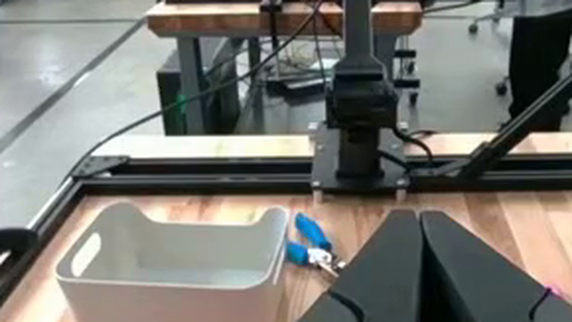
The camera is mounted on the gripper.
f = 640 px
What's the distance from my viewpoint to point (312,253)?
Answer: The camera is separated from point (312,253) by 663 millimeters.
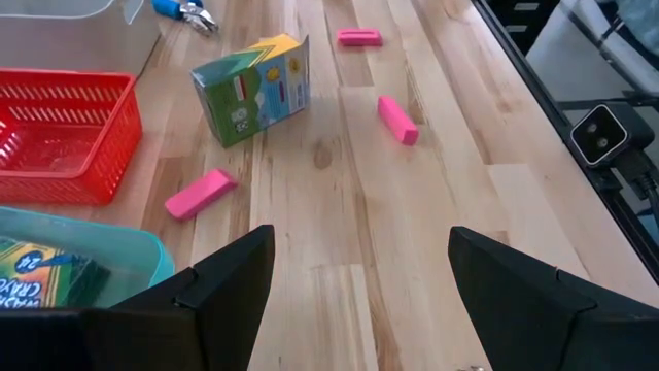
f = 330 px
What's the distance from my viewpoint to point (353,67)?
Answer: The camera is separated from point (353,67) by 399 millimeters.
